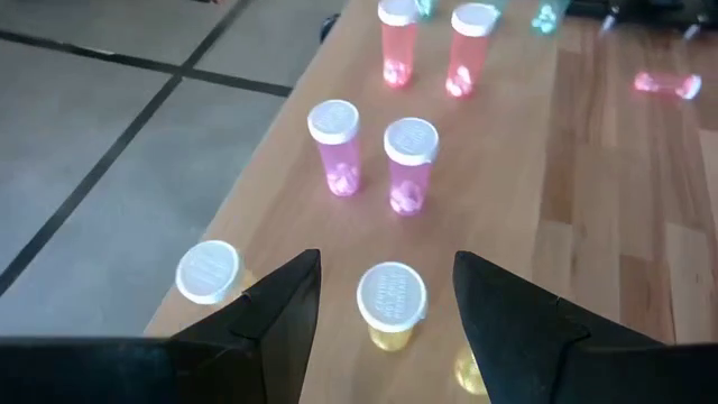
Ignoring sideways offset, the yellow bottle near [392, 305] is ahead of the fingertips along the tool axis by 0.018 metres.
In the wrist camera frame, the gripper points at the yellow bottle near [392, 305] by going down.
